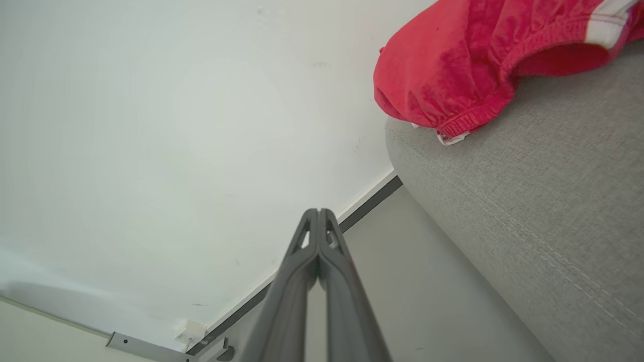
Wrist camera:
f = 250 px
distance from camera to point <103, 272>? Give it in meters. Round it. ~0.79 m
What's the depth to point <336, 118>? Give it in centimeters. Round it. ~64 cm
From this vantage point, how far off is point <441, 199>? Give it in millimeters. ~284 mm
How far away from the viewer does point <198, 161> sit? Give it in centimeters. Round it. ~65 cm
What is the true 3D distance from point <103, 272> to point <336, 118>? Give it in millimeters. ~909 mm
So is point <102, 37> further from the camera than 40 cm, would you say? yes
